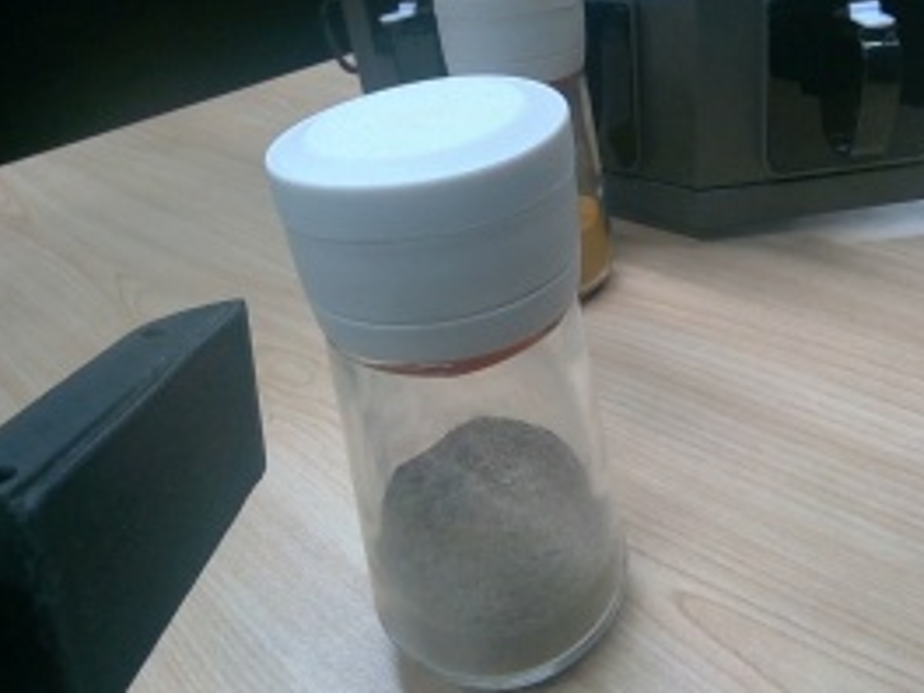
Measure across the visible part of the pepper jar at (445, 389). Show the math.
True size ~ 5.5 cm
Endpoints: (342, 416), (587, 354)
Size in pixels = sqrt((587 - 342)**2 + (416 - 354)**2) = 253 px
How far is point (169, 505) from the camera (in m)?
0.075
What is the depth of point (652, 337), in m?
0.325
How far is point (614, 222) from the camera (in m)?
0.425
